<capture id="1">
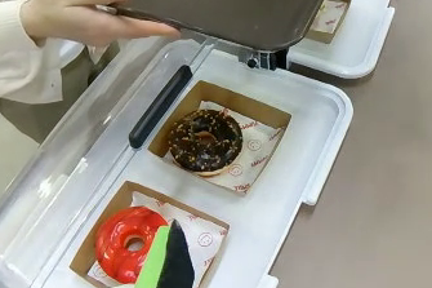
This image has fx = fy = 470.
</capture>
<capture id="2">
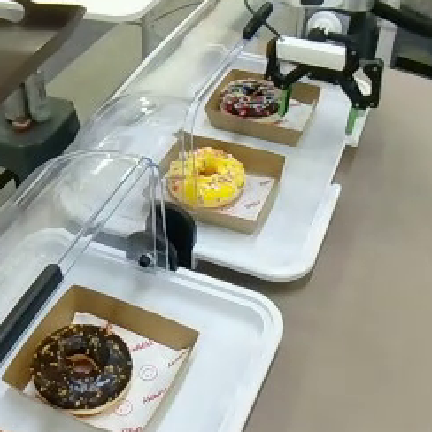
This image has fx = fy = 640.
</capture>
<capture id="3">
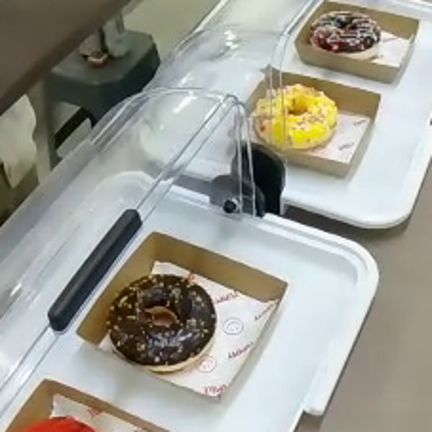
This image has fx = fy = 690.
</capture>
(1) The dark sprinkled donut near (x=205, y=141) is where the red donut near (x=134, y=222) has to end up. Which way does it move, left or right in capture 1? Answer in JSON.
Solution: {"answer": "right"}
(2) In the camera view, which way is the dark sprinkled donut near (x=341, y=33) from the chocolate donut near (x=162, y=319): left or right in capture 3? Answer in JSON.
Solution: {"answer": "right"}
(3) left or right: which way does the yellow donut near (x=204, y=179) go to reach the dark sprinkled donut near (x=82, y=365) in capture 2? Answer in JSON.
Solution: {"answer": "left"}
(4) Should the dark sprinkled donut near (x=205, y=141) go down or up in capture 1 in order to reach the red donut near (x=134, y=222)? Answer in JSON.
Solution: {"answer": "down"}
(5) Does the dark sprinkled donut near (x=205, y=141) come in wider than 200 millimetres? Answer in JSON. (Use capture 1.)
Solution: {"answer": false}
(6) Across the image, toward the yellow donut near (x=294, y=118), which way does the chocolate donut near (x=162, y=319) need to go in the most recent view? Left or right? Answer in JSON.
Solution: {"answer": "right"}
